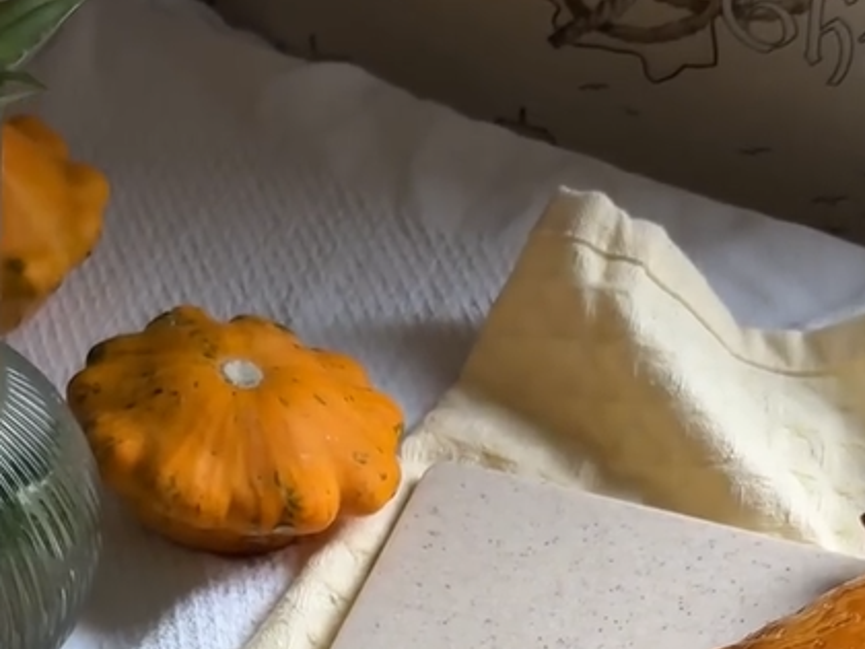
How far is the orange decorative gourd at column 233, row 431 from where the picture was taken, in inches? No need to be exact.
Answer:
Around 37 inches
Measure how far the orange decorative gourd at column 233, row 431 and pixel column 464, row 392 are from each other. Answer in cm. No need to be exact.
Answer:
Around 12 centimeters
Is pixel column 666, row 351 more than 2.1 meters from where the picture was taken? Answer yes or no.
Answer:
No
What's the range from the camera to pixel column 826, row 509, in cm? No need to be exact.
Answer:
Around 99 centimeters
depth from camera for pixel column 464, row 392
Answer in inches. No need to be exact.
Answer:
Around 41 inches
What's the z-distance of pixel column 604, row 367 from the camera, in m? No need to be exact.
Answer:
Around 1.01 meters
